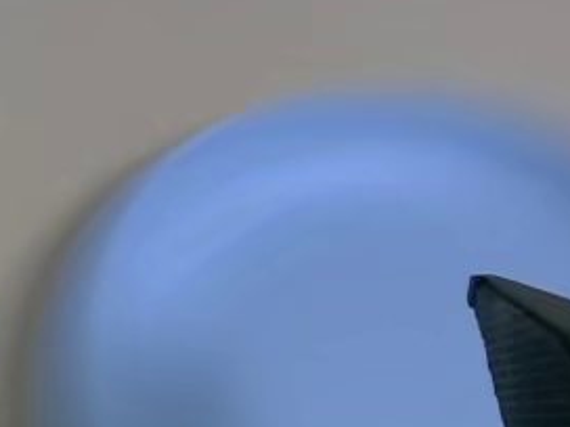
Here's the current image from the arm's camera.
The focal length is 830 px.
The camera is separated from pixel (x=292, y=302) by 9.2 in.
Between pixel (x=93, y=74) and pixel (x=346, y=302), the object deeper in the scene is pixel (x=93, y=74).
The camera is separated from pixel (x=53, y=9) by 12.1 in.
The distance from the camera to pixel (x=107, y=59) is 11.7 in.
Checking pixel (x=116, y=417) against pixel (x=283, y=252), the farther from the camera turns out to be pixel (x=283, y=252).
